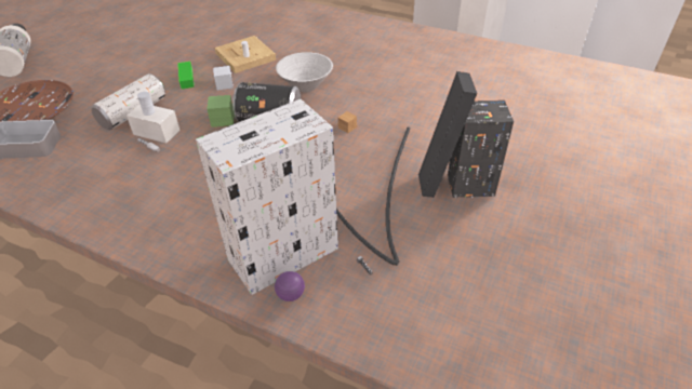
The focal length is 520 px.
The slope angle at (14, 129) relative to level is 89°.
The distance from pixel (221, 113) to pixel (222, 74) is 13.4 centimeters.
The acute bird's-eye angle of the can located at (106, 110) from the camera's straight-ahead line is 35°.
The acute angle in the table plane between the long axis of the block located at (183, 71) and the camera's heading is 14°.
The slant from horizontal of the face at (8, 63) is 90°.
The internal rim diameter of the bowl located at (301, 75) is 10.8 centimeters.
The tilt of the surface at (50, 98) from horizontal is 0°.
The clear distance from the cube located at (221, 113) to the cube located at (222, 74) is 8.7 centimeters.
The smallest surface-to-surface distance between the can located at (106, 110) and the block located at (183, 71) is 4.2 centimeters.
